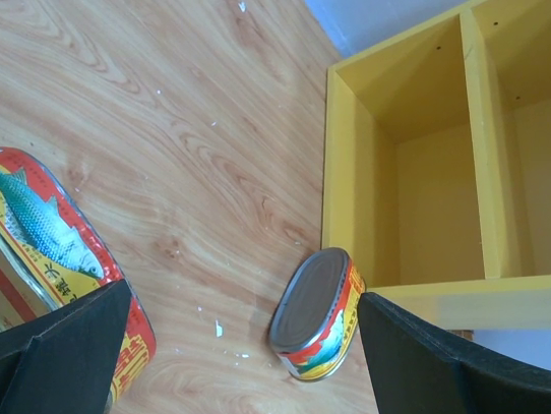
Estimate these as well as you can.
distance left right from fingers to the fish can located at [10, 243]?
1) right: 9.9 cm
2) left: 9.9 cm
2
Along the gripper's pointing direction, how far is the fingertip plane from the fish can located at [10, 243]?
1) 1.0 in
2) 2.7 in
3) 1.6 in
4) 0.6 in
1
